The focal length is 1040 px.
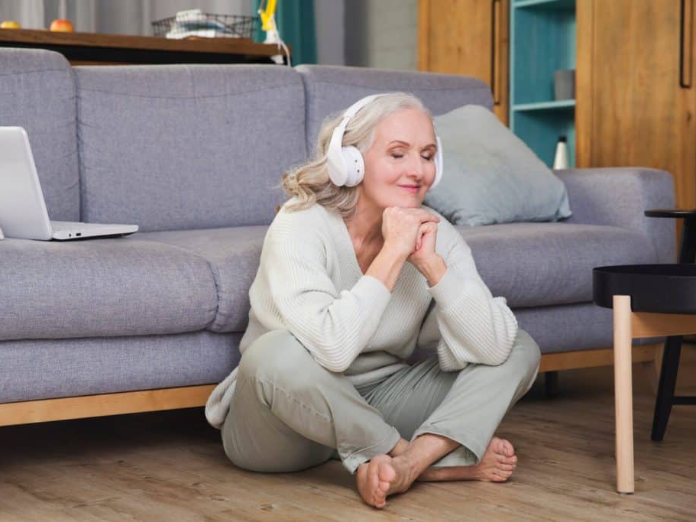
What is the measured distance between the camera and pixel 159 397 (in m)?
2.12

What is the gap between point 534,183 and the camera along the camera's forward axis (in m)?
2.97

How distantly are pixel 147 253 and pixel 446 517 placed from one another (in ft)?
2.68

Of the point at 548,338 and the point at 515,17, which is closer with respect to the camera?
the point at 548,338

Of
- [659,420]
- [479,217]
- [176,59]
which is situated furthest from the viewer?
[176,59]

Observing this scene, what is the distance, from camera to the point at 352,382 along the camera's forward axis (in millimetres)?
2024

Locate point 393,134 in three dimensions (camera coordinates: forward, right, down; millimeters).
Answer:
(1940, 84, -235)

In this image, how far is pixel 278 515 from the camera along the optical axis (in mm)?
1753

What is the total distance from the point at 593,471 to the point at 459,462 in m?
0.31

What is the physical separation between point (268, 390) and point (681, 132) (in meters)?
2.43

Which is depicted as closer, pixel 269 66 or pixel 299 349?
pixel 299 349

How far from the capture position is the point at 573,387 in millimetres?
2956

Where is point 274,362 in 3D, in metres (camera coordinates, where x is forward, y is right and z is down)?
(1.80, -0.13, 0.18)

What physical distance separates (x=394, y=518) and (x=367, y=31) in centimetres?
432

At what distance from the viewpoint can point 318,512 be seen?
1768 mm

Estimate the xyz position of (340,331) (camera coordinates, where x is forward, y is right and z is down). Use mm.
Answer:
(1770, -13, 120)

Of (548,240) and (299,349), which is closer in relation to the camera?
(299,349)

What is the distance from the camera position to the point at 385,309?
1.93 metres

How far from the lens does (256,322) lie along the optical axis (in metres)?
2.01

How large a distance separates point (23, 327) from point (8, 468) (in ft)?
1.21

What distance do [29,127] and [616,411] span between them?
160 centimetres

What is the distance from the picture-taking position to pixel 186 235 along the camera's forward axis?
8.42 ft

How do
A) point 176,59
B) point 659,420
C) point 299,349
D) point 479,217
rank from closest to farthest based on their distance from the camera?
point 299,349 → point 659,420 → point 479,217 → point 176,59
